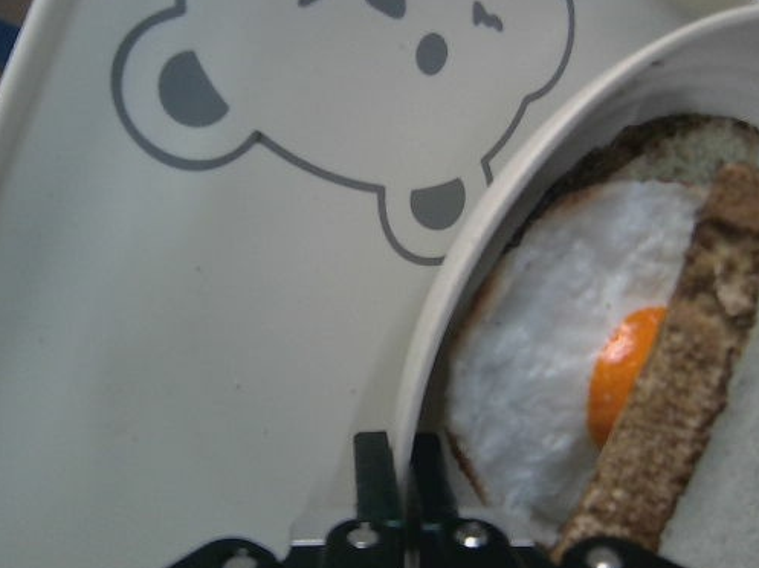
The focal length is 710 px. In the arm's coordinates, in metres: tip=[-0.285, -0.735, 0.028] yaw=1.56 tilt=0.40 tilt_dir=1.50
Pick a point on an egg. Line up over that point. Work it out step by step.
Egg: at (564, 322)
Going straight down, the gripper lands at: (340, 429)
Error right in the picture ≈ 0.042 m
Error up in the picture ≈ 0.033 m
Picture right, in the arm's axes = (cos(yaw), sin(yaw)) = (cos(1.56), sin(1.56)) = (0.011, 1.000)
Picture up, in the arm's axes = (-sin(yaw), cos(yaw)) = (-1.000, 0.011)
Move = error right × picture right + error up × picture up = 0.042 × (0.011, 1.000) + 0.033 × (-1.000, 0.011) = (-0.033, 0.042) m
Target = tip + move = (-0.285, -0.735) + (-0.033, 0.042) = (-0.318, -0.693) m
Length of the move = √((-0.033)² + 0.042²) = 0.053 m
Lined up to begin with (within 0.02 m)? 0.053 ≥ 0.02, so no
